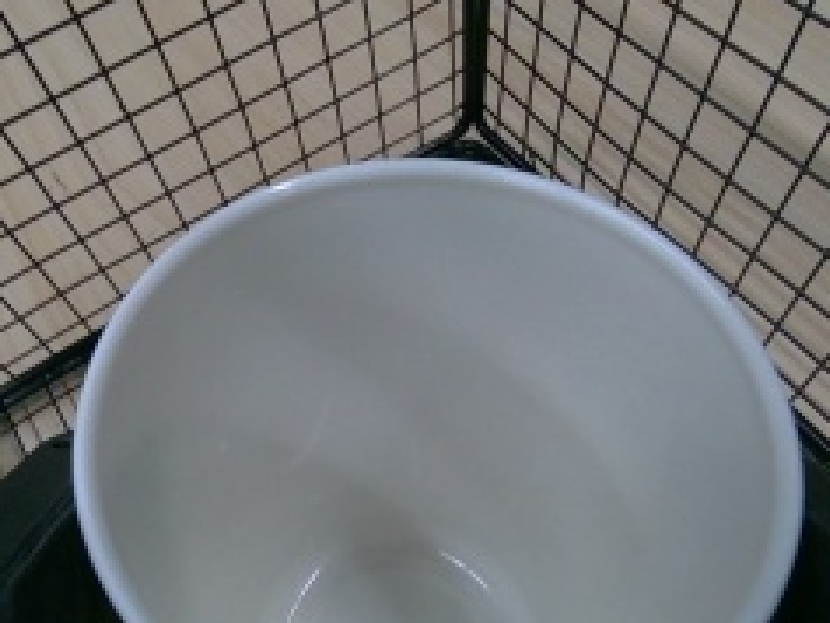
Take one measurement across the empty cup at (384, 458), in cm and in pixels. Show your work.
Actual span ≈ 6.2 cm
Edge pixels: (84, 380), (789, 565)
Span in pixels = sqrt((789 - 84)^2 + (565 - 380)^2) = 729 px
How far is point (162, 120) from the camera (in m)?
0.268
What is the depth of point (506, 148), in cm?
23.0
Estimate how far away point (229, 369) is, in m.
0.089
